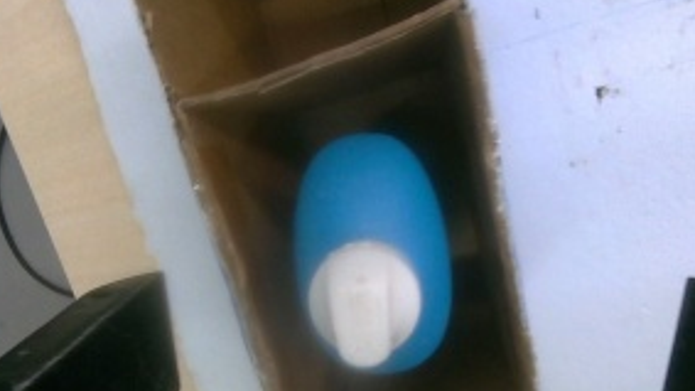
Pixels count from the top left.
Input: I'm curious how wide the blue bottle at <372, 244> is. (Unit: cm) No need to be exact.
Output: 5 centimeters
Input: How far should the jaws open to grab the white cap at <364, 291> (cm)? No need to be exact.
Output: 3 centimeters
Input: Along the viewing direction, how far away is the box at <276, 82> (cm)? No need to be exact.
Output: 17 centimeters
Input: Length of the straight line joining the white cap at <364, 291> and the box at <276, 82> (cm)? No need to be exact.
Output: 8 centimeters
